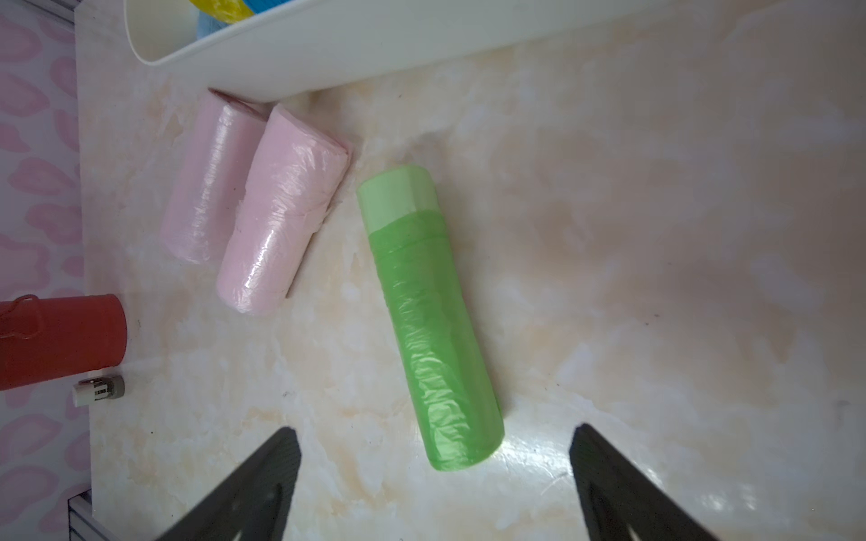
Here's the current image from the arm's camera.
Query: Ignore everything else; how wide is the green roll?
(A) 7 mm (B) 40 mm (C) 12 mm (D) 22 mm
Result: (B)
Query: Which of the green roll or the red cup is the shorter distance from the camera?
(A) the red cup (B) the green roll
Result: (B)
Query: how far is the green roll at pixel 458,414 from the red cup at pixel 82,331 in real life
(A) 982 mm (B) 470 mm
Result: (B)
